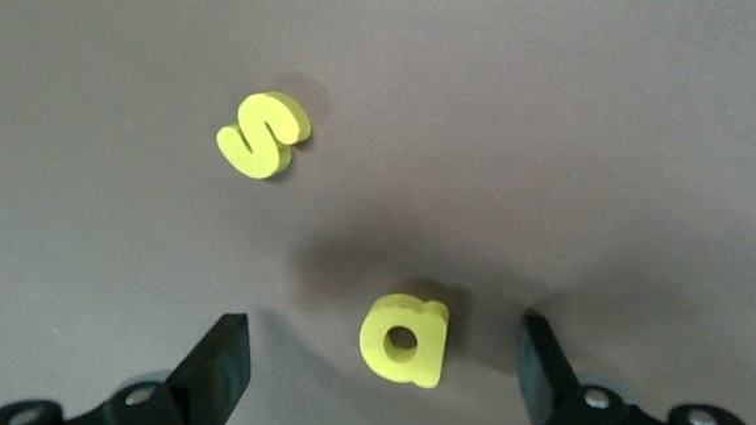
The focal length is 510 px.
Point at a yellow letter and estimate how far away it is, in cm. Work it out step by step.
Position in the image: (416, 363)
Edge pixels: (395, 382), (411, 296)
Apparent size = sqrt((411 - 395)**2 + (382 - 296)**2) = 87 px
True size ~ 2.6 cm
Depth = focal length * true size / apparent size = 510 * 2.6 / 87 = 15.2 cm
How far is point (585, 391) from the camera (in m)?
0.109
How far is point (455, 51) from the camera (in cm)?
13.7
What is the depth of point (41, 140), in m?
0.166
